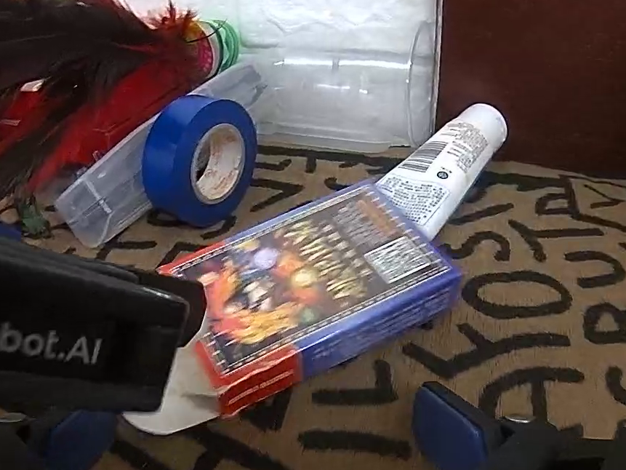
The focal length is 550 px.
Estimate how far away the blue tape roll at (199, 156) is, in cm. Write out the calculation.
Physical span ≈ 5.4 cm
Edges: (183, 221), (213, 99)
Span in the image = √((213 - 183)² + (221 - 99)²) = 126 px
Distance = focal length × physical span / span in the image = 550 × 5.4 / 126 = 23.6 cm
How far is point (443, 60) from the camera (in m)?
0.262
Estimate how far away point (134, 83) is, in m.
0.257
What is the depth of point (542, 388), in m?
0.155
